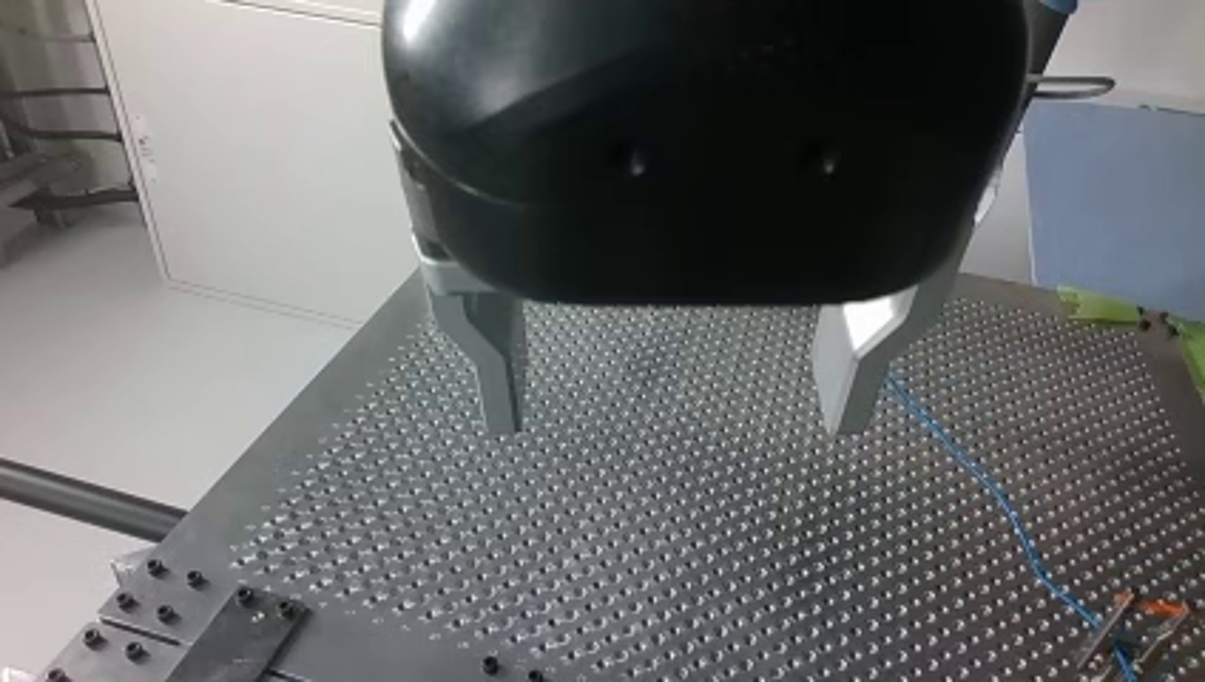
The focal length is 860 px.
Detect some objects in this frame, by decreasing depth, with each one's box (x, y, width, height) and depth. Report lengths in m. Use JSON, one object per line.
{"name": "white cabinet", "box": [91, 0, 324, 321], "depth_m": 1.788}
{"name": "blue panel", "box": [1023, 102, 182, 219], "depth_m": 1.166}
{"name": "blue cable", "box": [887, 375, 250, 307], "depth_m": 0.816}
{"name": "black metal bracket", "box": [40, 551, 267, 131], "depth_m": 0.557}

